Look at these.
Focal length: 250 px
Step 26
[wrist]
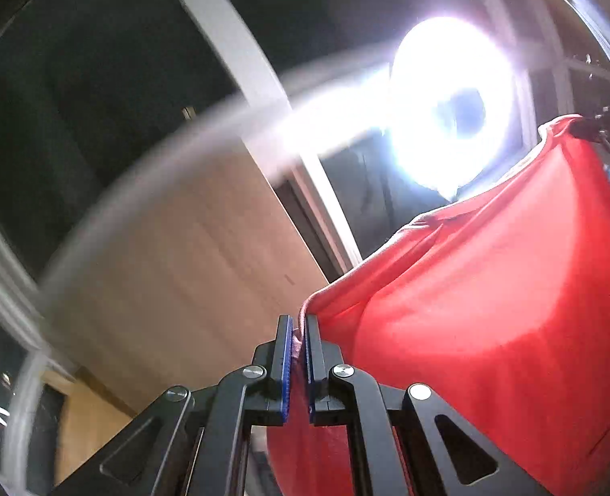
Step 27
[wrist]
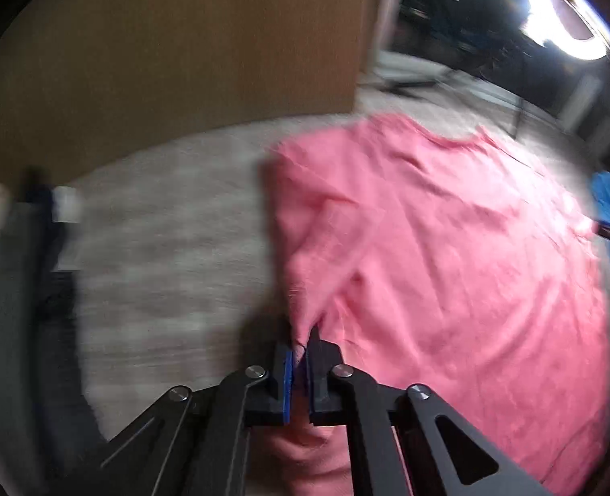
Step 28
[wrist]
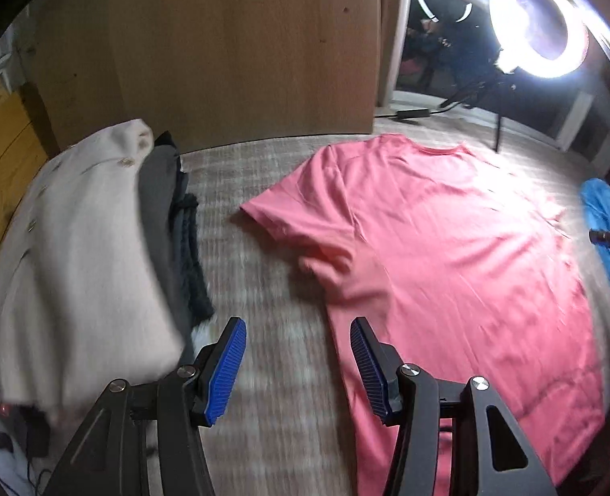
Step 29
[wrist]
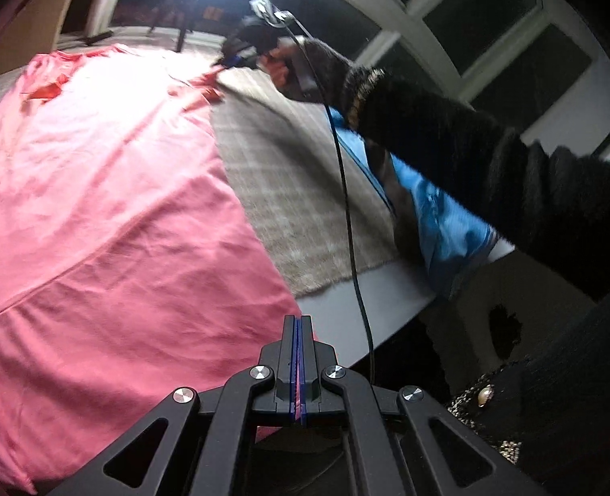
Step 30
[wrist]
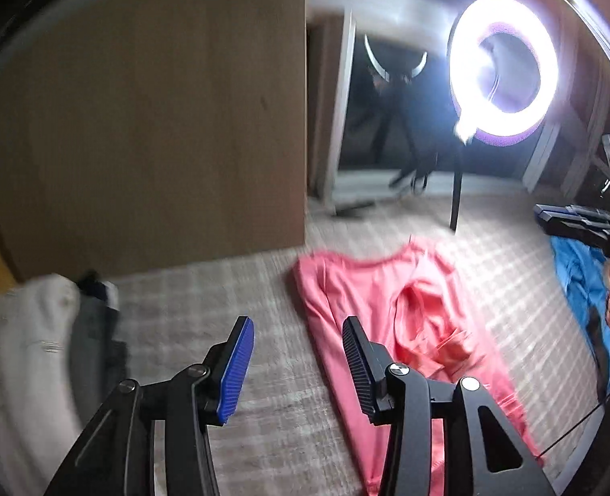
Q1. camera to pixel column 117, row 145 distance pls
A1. Approximately 216 mm.

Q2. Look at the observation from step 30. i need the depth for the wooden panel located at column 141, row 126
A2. That's 216 mm.

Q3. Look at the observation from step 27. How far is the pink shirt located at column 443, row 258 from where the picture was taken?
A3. Roughly 151 mm from the viewpoint.

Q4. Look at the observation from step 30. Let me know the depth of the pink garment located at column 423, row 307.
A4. Looks like 320 mm.

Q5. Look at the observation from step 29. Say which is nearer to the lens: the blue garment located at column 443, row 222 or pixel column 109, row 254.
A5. Looks like pixel column 109, row 254.

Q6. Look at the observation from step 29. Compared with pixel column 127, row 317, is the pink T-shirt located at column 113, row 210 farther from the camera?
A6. yes

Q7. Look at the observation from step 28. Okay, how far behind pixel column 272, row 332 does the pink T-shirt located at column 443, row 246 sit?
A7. It's 48 mm farther away.

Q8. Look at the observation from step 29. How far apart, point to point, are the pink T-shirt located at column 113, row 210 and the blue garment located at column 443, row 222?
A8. Looks like 449 mm.

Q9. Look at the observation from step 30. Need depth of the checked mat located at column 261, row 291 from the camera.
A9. Its depth is about 334 mm.

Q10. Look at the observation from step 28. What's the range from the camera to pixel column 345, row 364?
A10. Looks like 190 mm.

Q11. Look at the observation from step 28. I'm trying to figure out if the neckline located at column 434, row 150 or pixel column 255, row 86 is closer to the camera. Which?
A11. Should be pixel column 255, row 86.

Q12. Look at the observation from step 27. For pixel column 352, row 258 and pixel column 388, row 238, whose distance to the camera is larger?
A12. The farther one is pixel column 388, row 238.

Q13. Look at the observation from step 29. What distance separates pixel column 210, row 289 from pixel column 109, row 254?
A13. 83 mm

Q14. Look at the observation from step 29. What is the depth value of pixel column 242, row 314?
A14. It's 176 mm away.

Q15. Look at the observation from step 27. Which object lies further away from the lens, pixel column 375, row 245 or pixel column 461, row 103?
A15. Pixel column 461, row 103, I'd say.

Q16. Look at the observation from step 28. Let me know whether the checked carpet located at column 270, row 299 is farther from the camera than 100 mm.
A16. yes

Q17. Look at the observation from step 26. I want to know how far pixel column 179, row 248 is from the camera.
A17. I'd say 305 mm.

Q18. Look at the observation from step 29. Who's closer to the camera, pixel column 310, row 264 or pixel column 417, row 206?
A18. Pixel column 310, row 264 is the nearer one.

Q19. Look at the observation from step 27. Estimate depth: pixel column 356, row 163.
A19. I'd estimate 183 mm.

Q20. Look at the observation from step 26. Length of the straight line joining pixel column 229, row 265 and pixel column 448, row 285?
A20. I'd say 281 mm.

